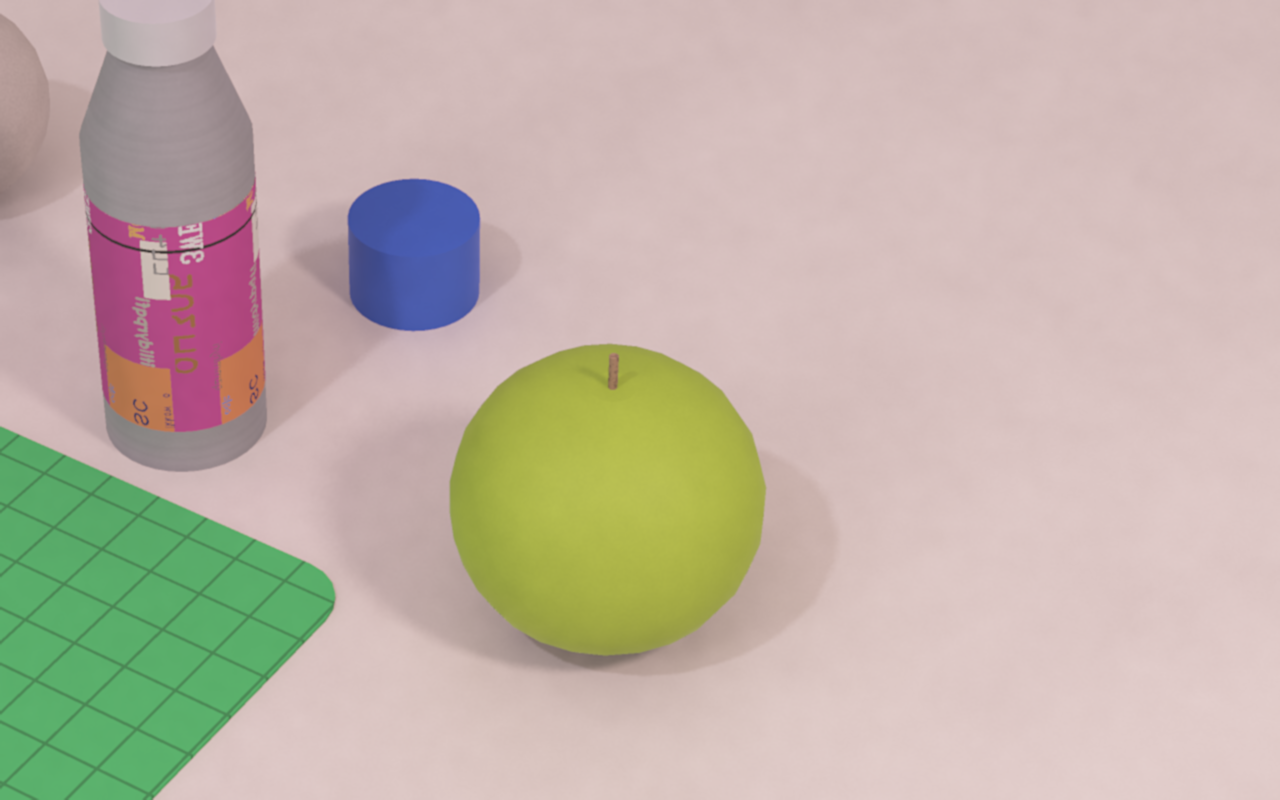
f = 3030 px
In camera coordinates, the spot at (x=941, y=6) has a depth of 106.9 cm.
distance from the spot at (x=562, y=565) to the cylinder near (x=414, y=254) is roughly 16.5 cm
The camera's distance to the bottle near (x=173, y=240) comes out to 80.9 cm.
Along the camera's viewing axis, the cylinder near (x=414, y=254) is 89.8 cm out.
The camera's distance to the spot at (x=562, y=565) comes out to 76.5 cm.
